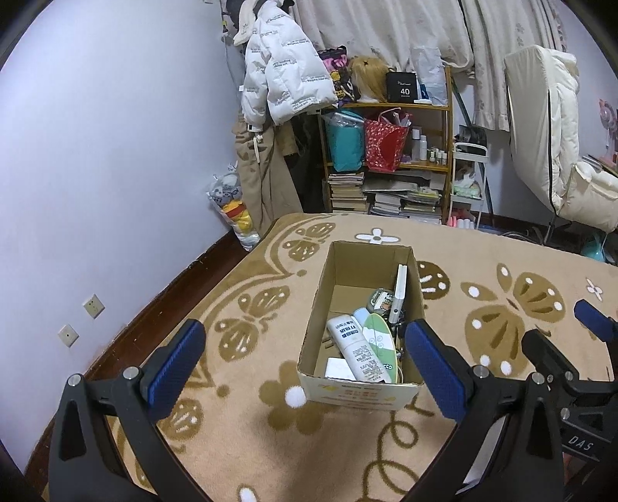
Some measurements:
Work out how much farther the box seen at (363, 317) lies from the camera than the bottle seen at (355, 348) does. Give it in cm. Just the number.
6.9
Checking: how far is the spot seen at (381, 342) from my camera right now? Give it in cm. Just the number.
32.4
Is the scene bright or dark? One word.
Bright
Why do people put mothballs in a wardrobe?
to keep moths off clothes
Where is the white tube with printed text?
in the cardboard box
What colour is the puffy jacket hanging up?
The puffy jacket is white.
